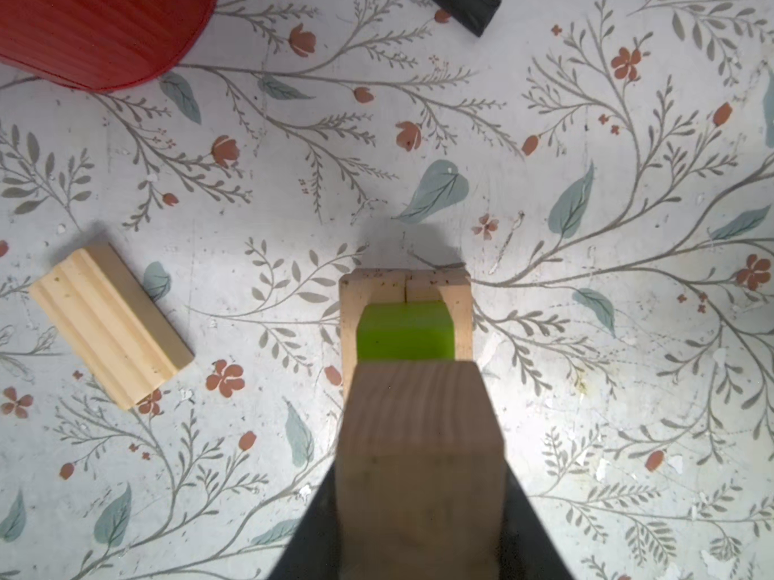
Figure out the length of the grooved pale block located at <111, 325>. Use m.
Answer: 0.060 meters
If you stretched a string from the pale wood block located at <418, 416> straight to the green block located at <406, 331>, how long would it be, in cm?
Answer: 4.2 centimeters
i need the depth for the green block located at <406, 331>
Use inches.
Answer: 4.5 inches
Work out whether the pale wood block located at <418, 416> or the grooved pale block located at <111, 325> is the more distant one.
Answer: the grooved pale block
